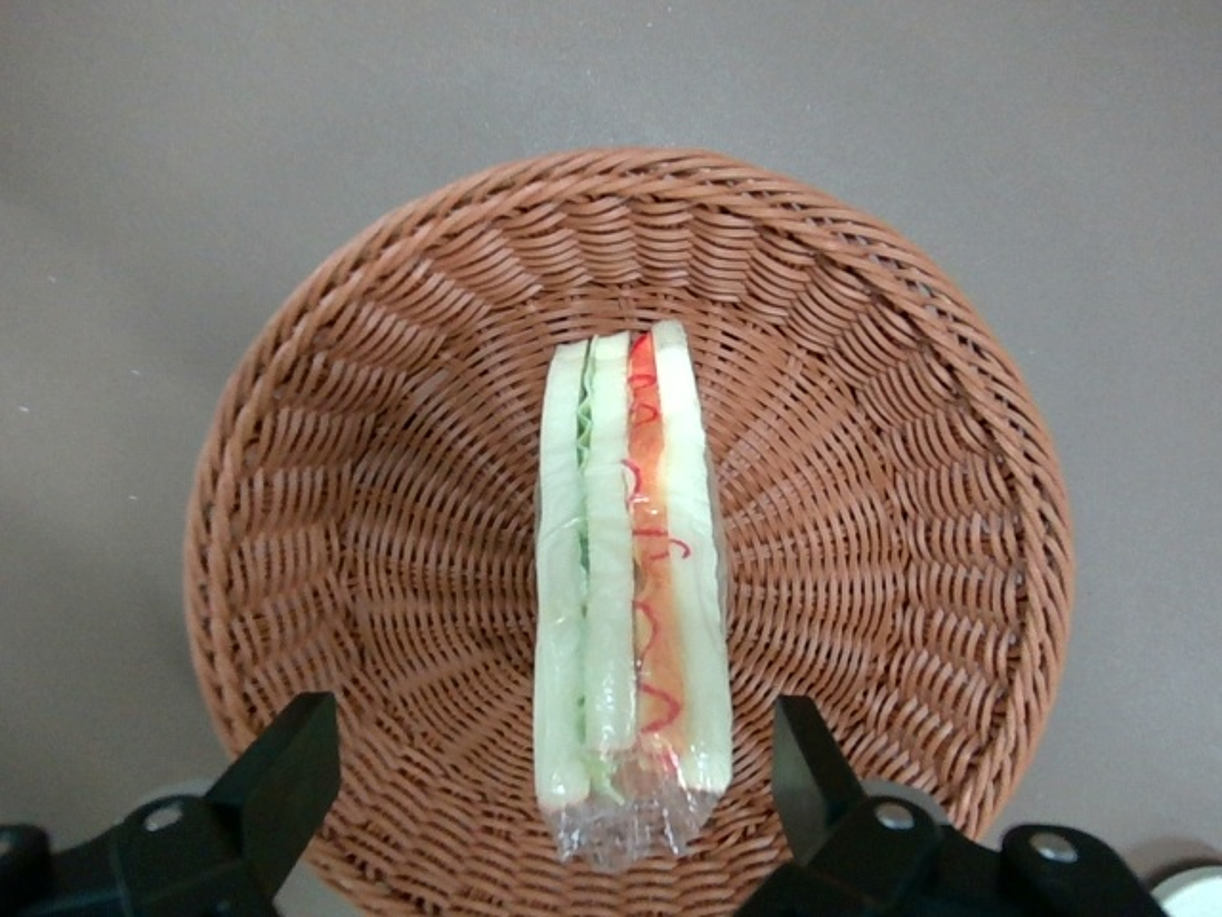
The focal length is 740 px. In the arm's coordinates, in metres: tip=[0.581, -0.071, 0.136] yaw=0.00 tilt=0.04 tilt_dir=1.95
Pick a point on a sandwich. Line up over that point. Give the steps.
Sandwich: pixel (632, 593)
Where the gripper would land: (567, 675)
Gap right in the picture ≈ 0.016 m
Gap up in the picture ≈ 0.017 m
Picture right, in the arm's axes = (cos(yaw), sin(yaw)) = (cos(0.00), sin(0.00)) = (1.000, 0.000)
Picture up, in the arm's axes = (-sin(yaw), cos(yaw)) = (0.000, 1.000)
Move = gap right × picture right + gap up × picture up = 0.016 × (1.000, 0.000) + 0.017 × (0.000, 1.000) = (0.016, 0.017) m
New position = tip + move = (0.581, -0.071) + (0.016, 0.017) = (0.597, -0.054) m
Distance to move = √(0.016² + 0.017²) = 0.023 m
Already lined up (within 0.02 m)? 0.023 ≥ 0.02, so no
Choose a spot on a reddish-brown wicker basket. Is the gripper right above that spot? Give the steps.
Reddish-brown wicker basket: pixel (382, 383)
Where the gripper would land: (567, 675)
Gap right in the picture ≈ -0.073 m
Gap up in the picture ≈ 0.070 m
Picture right, in the arm's axes = (cos(yaw), sin(yaw)) = (cos(0.00), sin(0.00)) = (1.000, 0.000)
Picture up, in the arm's axes = (-sin(yaw), cos(yaw)) = (0.000, 1.000)
Move = gap right × picture right + gap up × picture up = -0.073 × (1.000, 0.000) + 0.070 × (0.000, 1.000) = (-0.073, 0.070) m
New position = tip + move = (0.581, -0.071) + (-0.073, 0.070) = (0.508, -0.001) m
Distance to move = √((-0.073)² + 0.070²) = 0.101 m
Lined up (within 0.02 m)? 0.101 ≥ 0.02, so no
